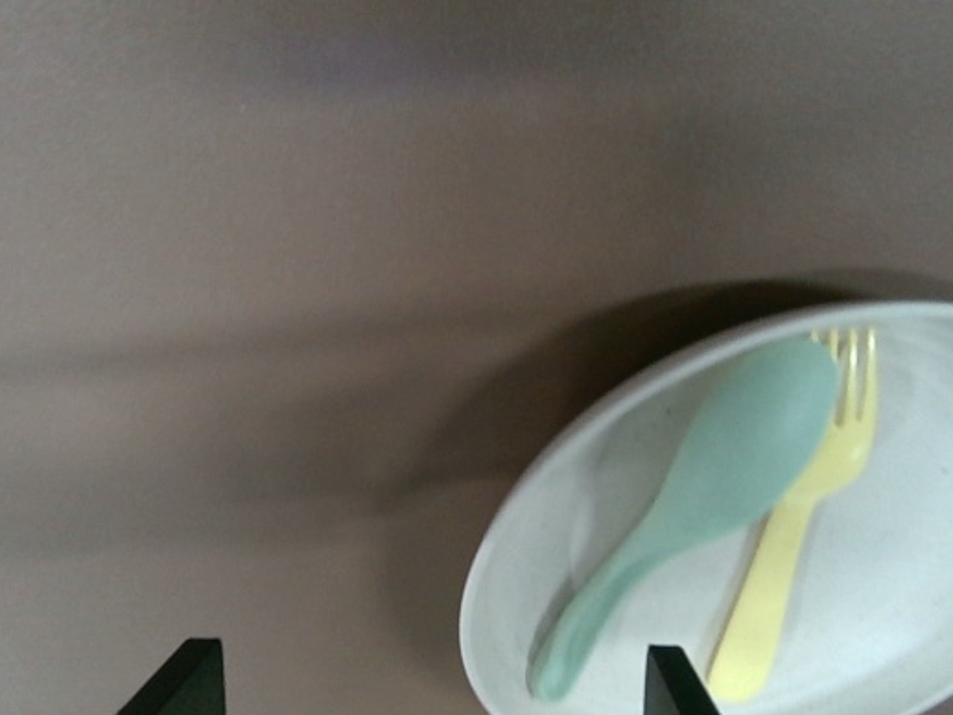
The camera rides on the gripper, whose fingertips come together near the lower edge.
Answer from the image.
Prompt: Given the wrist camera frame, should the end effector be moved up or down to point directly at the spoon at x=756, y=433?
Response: Up

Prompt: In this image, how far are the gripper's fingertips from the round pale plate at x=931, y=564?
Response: 189 millimetres

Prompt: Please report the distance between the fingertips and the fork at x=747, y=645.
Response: 145 millimetres

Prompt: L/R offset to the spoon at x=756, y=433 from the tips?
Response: 81 millimetres to the right

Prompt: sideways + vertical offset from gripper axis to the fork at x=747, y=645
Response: 107 millimetres to the right, 30 millimetres down

